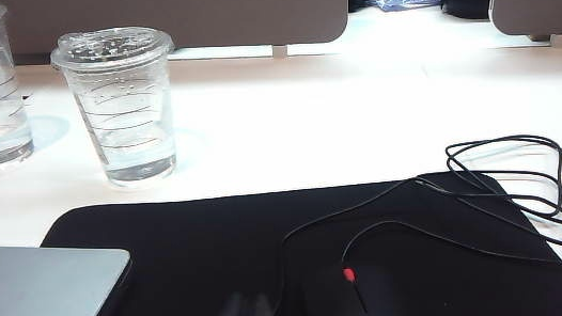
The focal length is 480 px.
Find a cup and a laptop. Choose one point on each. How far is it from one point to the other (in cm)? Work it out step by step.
Cup: pixel (113, 67), depth: about 37.8 cm
Laptop: pixel (26, 304), depth: about 28.9 cm
Offset in the image plane: about 15.3 cm
Depth offset = 37.8 - 28.9 = 8.9 cm
Total distance = sqrt(offset in the image plane^2 + depth offset^2) = sqrt(15.3^2 + 8.9^2) = 17.7 cm
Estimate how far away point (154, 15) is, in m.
0.712
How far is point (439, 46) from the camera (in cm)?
74.1
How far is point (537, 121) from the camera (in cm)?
51.0
